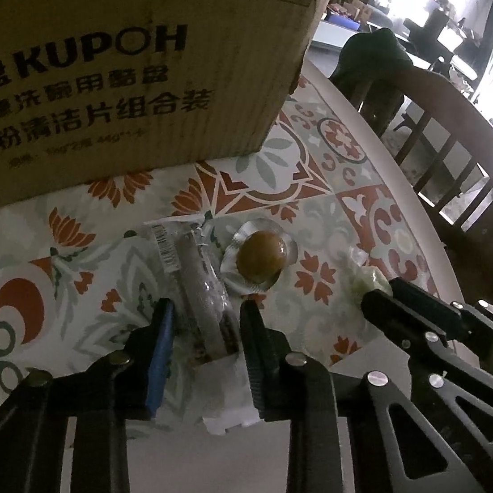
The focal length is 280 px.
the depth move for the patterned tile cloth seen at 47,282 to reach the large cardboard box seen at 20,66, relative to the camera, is closer
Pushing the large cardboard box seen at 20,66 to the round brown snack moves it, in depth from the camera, farther
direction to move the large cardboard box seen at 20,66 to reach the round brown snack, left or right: right
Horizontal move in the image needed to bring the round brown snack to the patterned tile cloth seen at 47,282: left.
